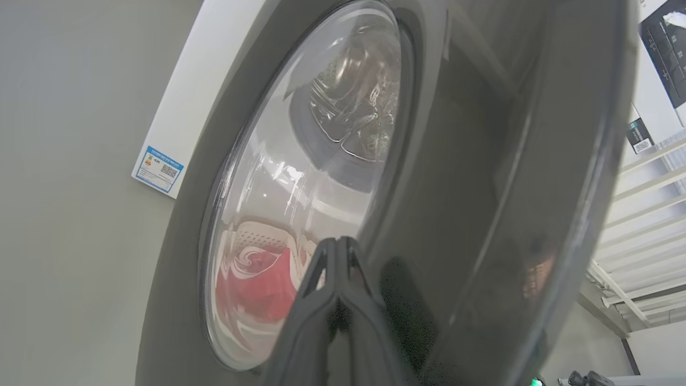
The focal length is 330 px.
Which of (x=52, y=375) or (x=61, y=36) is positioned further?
(x=61, y=36)

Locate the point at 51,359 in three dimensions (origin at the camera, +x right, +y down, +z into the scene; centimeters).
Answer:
(-44.6, 25.5, 47.0)

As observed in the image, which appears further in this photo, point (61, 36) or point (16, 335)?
point (61, 36)

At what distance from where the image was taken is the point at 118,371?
1.688 ft

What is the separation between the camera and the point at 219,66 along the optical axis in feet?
1.497

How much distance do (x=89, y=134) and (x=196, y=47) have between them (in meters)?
0.426

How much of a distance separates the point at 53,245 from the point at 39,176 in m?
0.145

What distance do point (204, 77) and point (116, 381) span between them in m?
0.504

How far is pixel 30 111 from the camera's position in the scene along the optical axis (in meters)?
0.627

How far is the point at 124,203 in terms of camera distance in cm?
65.9

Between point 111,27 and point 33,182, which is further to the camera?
point 111,27

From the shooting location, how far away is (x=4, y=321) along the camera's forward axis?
457 millimetres

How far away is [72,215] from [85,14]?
0.589 meters

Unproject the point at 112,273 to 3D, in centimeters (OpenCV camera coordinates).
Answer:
(-42.5, 14.9, 58.2)

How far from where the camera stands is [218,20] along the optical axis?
41.9 cm

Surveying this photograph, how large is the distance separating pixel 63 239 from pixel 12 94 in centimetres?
33.6

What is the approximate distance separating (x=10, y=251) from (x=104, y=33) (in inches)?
24.25

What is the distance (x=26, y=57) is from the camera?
0.673m

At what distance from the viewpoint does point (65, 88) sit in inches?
27.52

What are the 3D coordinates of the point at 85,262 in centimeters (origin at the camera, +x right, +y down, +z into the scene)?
(-46.4, 12.5, 56.5)

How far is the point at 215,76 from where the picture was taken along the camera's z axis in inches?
18.43
